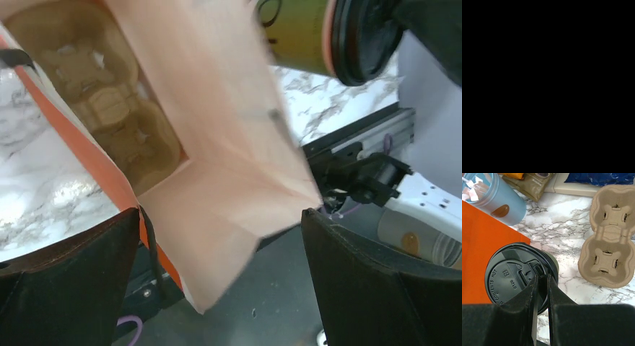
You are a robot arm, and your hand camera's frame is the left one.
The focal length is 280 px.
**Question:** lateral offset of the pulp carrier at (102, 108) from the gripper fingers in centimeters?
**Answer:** 13.5 centimeters to the left.

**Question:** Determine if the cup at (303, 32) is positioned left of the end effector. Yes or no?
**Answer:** No.

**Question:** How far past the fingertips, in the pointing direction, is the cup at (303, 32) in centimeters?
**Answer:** 14.0 centimeters.

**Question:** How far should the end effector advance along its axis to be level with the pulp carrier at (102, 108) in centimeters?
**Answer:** 16.9 centimeters.

